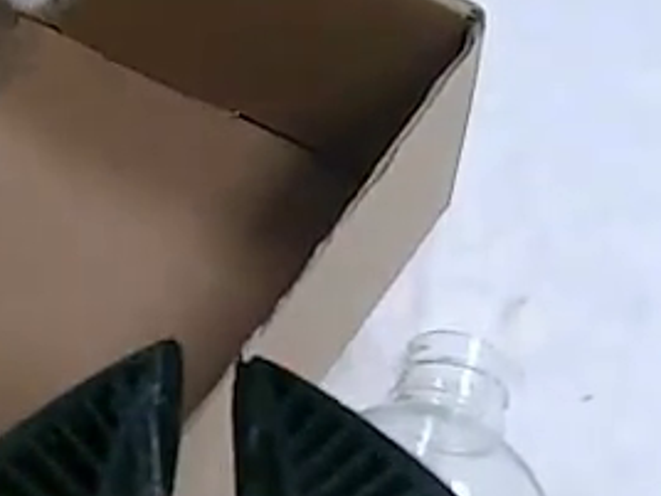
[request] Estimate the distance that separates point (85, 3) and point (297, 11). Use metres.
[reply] 0.065 metres
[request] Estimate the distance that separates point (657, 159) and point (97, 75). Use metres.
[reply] 0.143 metres
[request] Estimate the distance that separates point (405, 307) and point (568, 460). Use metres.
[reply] 0.048 metres
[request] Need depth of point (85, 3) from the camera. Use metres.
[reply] 0.274 metres
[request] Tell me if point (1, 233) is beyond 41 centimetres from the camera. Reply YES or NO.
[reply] NO
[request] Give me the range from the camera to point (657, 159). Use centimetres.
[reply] 28.3 centimetres
